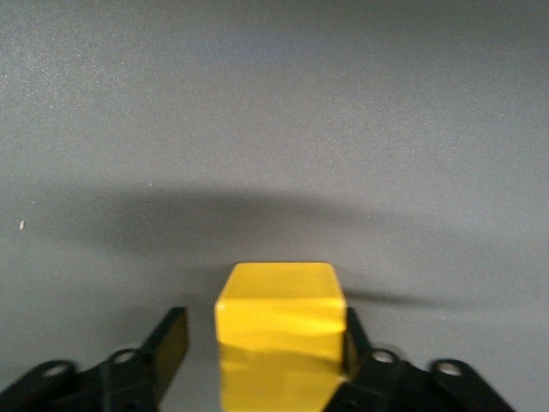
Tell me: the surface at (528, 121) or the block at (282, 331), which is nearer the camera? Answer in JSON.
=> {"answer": "block at (282, 331)"}
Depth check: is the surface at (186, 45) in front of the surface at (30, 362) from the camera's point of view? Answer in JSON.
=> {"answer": true}
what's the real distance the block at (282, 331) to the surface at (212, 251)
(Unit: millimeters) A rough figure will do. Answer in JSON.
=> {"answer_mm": 62}
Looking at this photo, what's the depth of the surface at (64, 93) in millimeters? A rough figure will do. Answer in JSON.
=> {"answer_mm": 162}
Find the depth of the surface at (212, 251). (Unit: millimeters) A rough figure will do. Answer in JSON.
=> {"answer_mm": 171}
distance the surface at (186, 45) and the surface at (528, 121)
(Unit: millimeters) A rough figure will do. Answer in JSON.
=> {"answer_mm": 168}
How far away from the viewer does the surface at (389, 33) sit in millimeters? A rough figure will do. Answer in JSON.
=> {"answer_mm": 154}
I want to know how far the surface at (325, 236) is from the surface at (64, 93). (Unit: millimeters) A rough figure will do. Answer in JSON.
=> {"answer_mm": 148}
